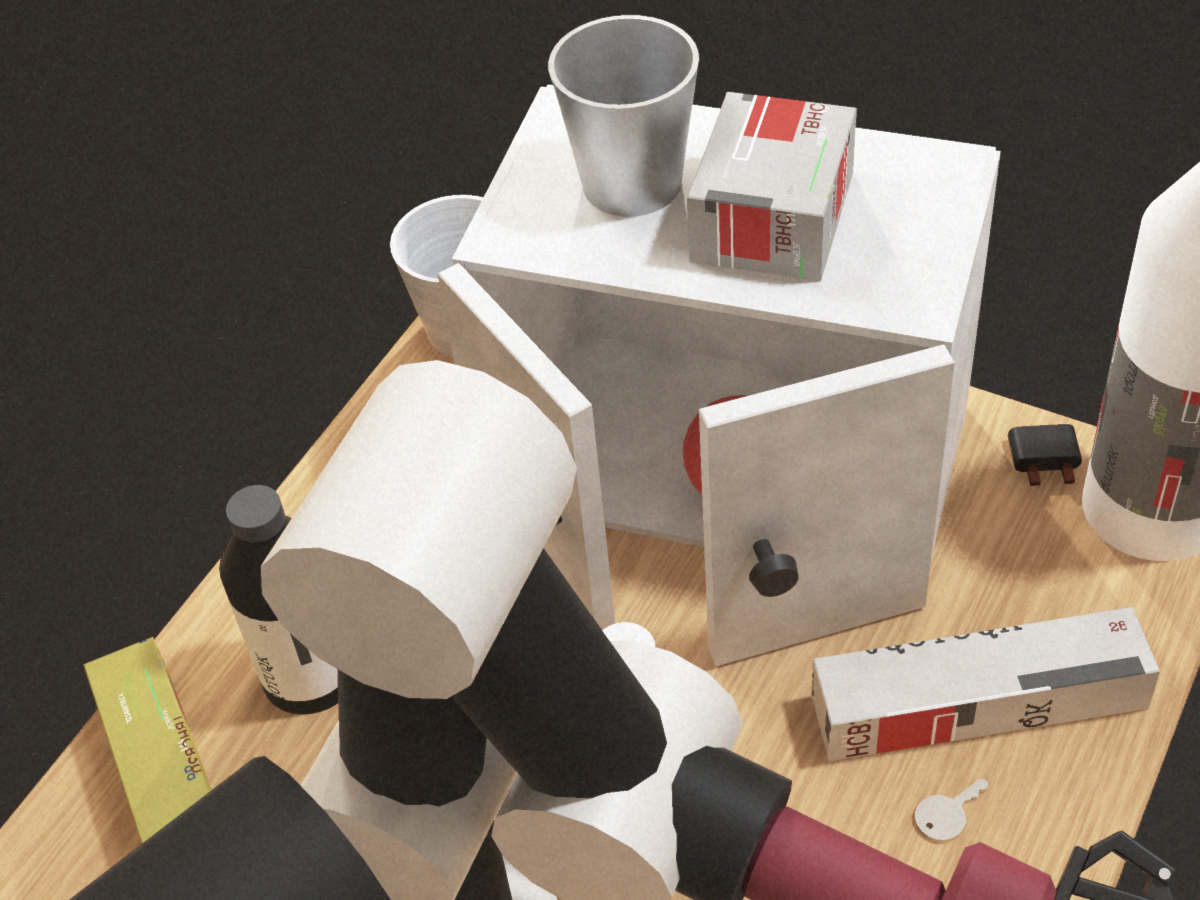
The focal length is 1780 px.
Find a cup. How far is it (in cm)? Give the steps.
Position in the image: (627, 138)
Opposite edges: (603, 211), (630, 15)
Size in the image = √((630 - 603)² + (211 - 15)²) = 198 px
True size ≈ 11.0 cm
Depth = focal length × true size / size in the image = 1780 × 11.0 / 198 = 98.9 cm
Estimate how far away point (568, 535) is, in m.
1.020
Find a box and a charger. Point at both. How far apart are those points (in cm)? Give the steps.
Box: pixel (983, 683), depth ≈ 100.8 cm
Charger: pixel (1045, 450), depth ≈ 115.0 cm
Gap in the image plane ≈ 15.0 cm
Depth gap = 115.0 - 100.8 = 14.2 cm
Total distance = √(gap in the image plane² + depth gap²) = √(15.0² + 14.2²) = 20.7 cm
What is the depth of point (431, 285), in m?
1.191
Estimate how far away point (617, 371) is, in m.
1.233
